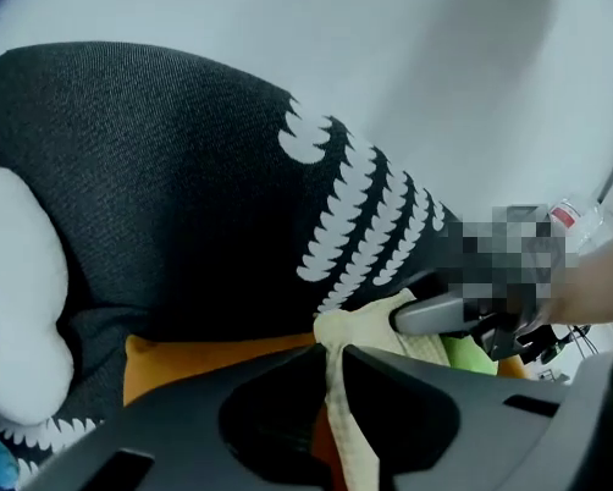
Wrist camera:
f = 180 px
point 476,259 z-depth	14.1 centimeters
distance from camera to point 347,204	19.6 centimeters
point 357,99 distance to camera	17.6 centimeters
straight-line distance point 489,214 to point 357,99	53.2 centimeters
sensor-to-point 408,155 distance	23.8 centimeters
